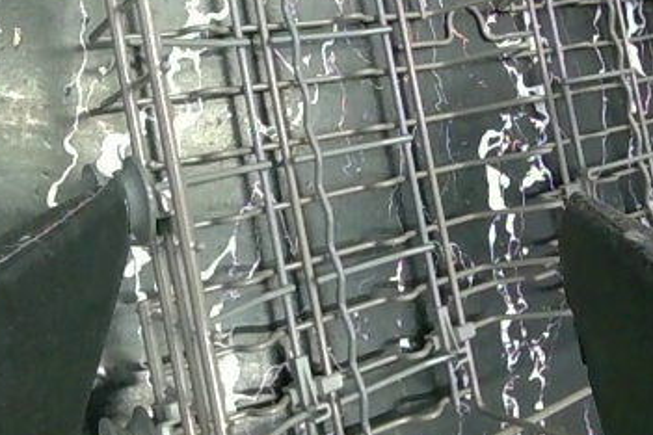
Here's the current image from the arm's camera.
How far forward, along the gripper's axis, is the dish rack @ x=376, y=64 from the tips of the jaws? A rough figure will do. 19 centimeters
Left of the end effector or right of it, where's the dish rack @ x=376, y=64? Right
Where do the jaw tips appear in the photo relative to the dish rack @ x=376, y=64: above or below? Below
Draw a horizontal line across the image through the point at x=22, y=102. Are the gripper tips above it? No
